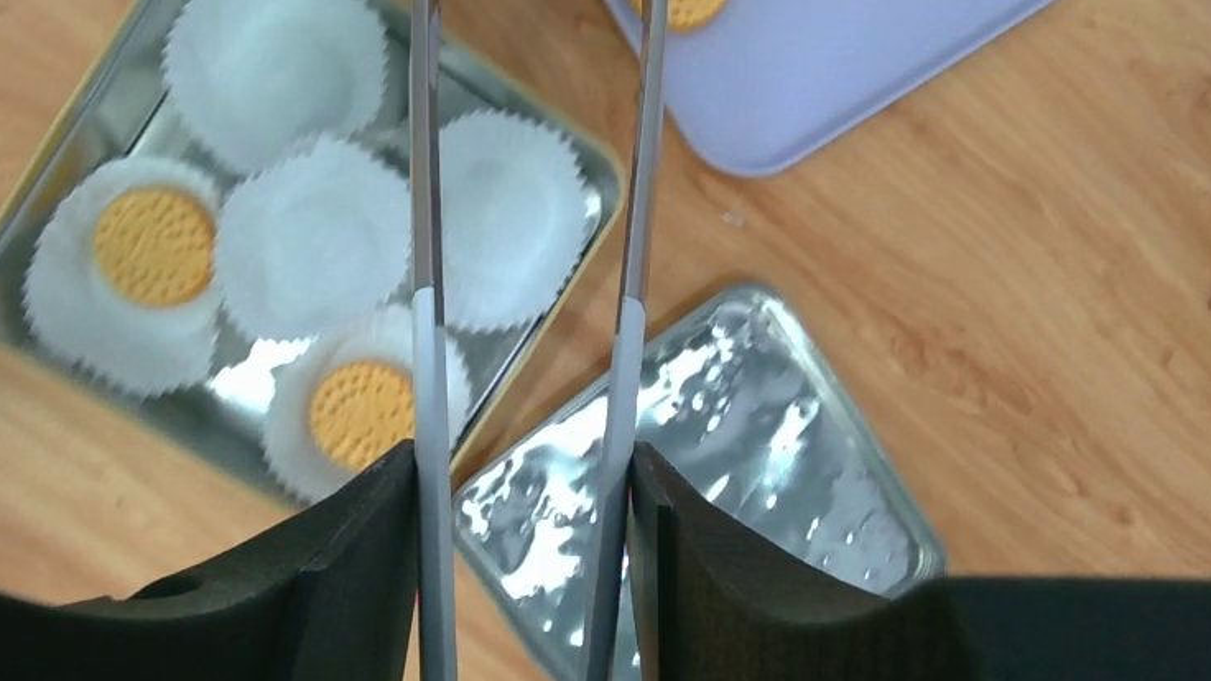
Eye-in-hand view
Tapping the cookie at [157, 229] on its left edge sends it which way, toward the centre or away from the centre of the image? Toward the centre.
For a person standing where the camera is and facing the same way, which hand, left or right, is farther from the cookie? Right.
